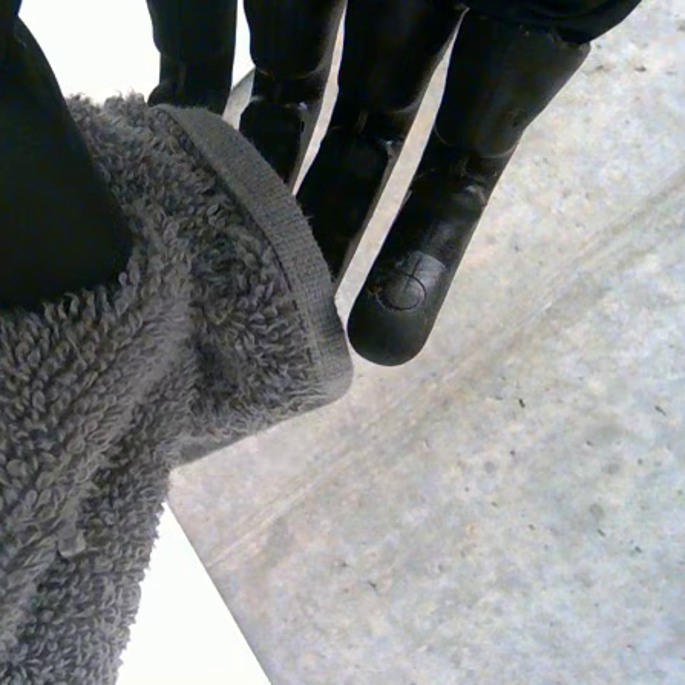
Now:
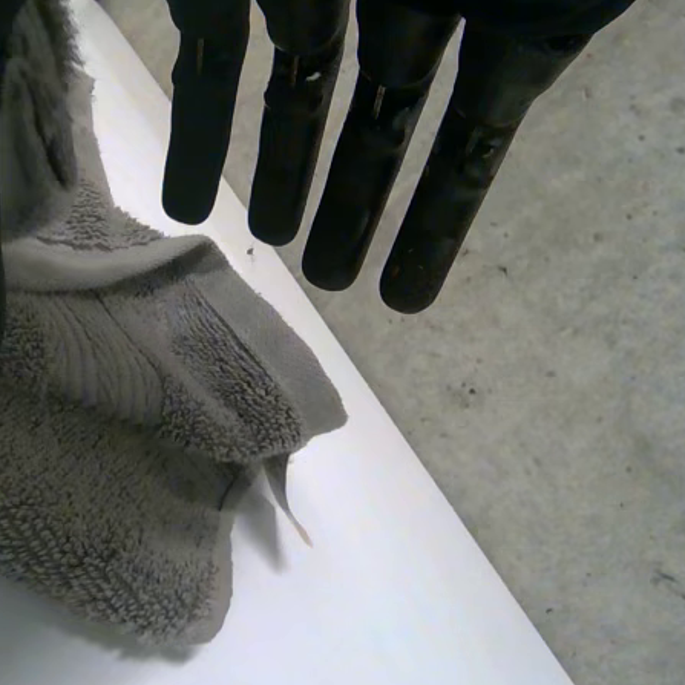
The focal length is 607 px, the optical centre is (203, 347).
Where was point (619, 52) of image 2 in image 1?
[447, 416]
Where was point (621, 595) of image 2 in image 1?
out of view
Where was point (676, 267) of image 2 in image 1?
[498, 602]
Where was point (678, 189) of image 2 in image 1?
[494, 536]
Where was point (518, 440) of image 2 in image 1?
out of view
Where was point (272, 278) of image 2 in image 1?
[183, 587]
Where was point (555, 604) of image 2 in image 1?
out of view
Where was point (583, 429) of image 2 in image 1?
out of view
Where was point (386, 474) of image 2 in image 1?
out of view
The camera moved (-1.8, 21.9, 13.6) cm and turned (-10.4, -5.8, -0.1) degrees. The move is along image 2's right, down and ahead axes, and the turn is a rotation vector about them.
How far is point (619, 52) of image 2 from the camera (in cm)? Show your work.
Match in image 1: (447, 416)
Lens distortion: too large to triangulate
Estimated depth ≈ 53.2 cm
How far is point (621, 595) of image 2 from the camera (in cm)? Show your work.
Match in image 1: out of view, so can't triangulate
Estimated depth ≈ 48.6 cm
